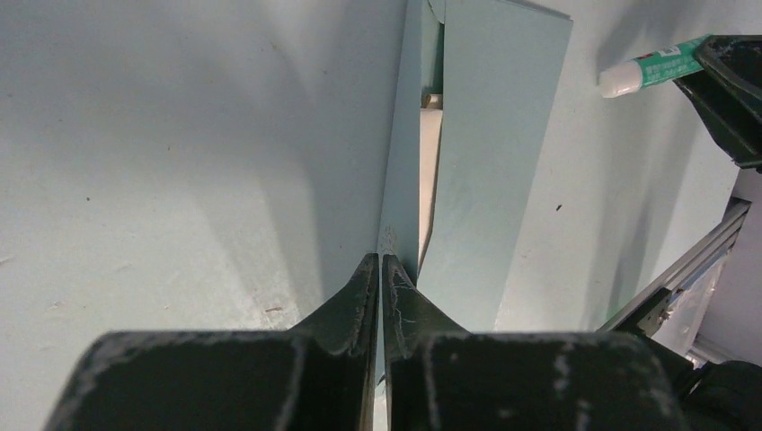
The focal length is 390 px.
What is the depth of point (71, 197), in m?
0.116
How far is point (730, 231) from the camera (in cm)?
54.1
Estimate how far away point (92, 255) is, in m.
0.124
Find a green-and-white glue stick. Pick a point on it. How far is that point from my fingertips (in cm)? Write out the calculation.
Where the fingertips would meet: pixel (379, 265), depth ≈ 14.9 cm
Green-and-white glue stick: pixel (670, 63), depth ≈ 22.5 cm
Forward = object depth - fingertip depth = 22.5 - 14.9 = 7.6 cm
Right of the fingertips ≈ 17.1 cm
Down from the fingertips ≈ -10.9 cm
Distance = √(forward² + right² + down²) = √(7.6² + 17.1² + (-10.9)²) = 21.7 cm
